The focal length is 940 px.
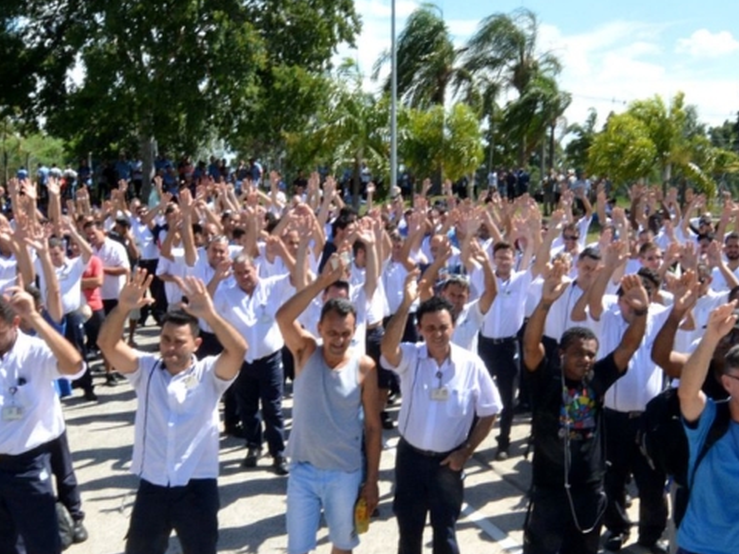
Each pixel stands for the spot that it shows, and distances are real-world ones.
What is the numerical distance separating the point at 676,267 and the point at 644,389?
197 centimetres

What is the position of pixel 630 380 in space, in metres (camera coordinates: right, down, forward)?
(1.77, 0.71, 6.32)

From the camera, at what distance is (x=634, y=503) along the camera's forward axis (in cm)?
736

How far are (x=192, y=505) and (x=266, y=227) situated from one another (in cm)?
601

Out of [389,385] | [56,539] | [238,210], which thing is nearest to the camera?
[56,539]

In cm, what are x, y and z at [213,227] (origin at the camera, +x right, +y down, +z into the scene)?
(-166, -50, 1010)

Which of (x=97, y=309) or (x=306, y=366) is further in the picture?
(x=97, y=309)

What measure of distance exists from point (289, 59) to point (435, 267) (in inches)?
851

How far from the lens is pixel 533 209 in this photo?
9449mm

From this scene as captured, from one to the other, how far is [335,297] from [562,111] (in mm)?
28137

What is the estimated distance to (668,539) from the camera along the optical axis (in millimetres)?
6562

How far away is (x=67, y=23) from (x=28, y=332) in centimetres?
2427

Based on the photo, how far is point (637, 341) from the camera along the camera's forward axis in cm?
552

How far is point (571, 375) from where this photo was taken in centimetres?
491

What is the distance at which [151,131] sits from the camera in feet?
86.3

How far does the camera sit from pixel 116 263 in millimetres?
10602

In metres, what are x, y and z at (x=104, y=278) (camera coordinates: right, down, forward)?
(-2.97, 0.04, 10.57)

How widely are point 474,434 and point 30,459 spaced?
7.67ft

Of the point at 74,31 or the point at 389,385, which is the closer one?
the point at 389,385

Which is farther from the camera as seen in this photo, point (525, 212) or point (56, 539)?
point (525, 212)

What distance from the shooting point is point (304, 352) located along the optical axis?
16.5 feet

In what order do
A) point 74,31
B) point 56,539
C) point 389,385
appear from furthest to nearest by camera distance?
point 74,31
point 389,385
point 56,539

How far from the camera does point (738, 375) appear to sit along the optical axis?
12.8 ft
